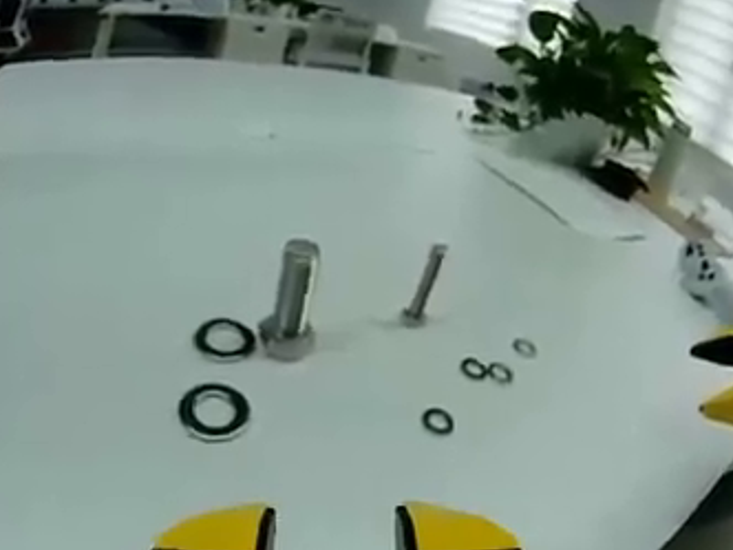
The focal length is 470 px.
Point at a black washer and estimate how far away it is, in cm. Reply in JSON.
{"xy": [204, 392], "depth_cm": 24.1}
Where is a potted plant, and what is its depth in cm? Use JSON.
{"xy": [581, 71], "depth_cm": 77.6}
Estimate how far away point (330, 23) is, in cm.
282.2
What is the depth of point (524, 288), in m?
0.403
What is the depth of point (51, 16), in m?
3.144
